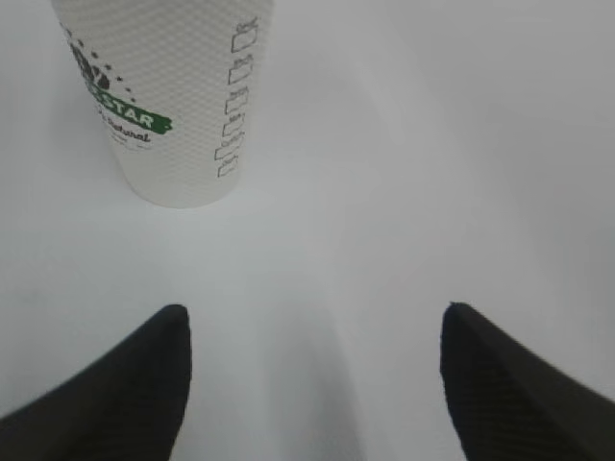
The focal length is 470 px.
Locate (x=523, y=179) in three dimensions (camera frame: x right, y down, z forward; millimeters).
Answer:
(116, -19, 257)

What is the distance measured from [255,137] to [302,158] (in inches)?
1.17

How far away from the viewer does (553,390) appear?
0.256ft

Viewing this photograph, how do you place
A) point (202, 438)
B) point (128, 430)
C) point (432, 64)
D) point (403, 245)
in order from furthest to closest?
1. point (432, 64)
2. point (403, 245)
3. point (202, 438)
4. point (128, 430)

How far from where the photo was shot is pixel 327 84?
0.30m

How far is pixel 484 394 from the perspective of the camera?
9.3 centimetres

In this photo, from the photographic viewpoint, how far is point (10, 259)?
195 mm

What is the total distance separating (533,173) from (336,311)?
14.4 cm

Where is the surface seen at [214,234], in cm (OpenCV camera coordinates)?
(-4.2, 0.9, 21.4)

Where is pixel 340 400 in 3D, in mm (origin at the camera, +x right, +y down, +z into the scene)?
(12, 67, 172)

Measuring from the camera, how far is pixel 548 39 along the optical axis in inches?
14.04

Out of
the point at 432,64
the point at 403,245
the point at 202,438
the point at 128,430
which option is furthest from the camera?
the point at 432,64

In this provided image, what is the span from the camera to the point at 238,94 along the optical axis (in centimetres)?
18.1

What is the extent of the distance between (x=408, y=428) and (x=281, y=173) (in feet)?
0.43

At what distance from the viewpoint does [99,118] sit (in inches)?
9.97

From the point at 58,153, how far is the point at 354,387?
17.9 cm

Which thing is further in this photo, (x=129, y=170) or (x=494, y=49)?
(x=494, y=49)

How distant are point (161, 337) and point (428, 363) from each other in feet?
0.39

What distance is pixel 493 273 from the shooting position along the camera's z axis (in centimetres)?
21.5

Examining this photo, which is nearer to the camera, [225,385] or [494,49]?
[225,385]

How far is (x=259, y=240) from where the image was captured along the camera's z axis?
0.21 m

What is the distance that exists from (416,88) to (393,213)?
10.8 cm

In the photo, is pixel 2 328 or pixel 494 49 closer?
pixel 2 328
